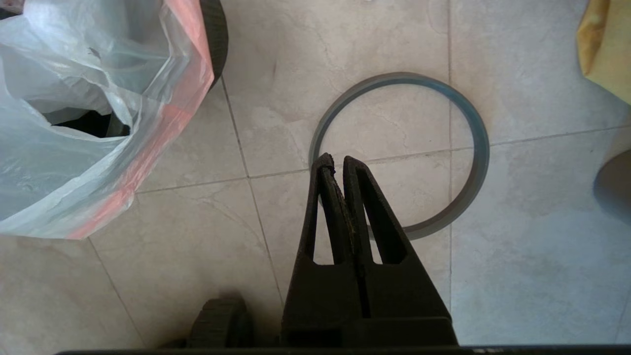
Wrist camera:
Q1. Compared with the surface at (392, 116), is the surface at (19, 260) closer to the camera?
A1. no

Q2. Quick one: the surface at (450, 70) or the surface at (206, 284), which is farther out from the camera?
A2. the surface at (206, 284)

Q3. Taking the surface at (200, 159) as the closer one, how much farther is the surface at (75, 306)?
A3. roughly 130 mm

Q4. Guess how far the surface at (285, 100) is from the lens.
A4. roughly 435 mm

